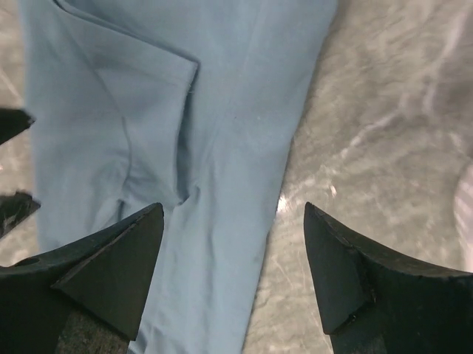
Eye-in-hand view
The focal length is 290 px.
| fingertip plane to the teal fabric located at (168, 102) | 12.6cm |
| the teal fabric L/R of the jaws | left |
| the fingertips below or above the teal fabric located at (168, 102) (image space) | below |
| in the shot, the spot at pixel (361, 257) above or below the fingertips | below |
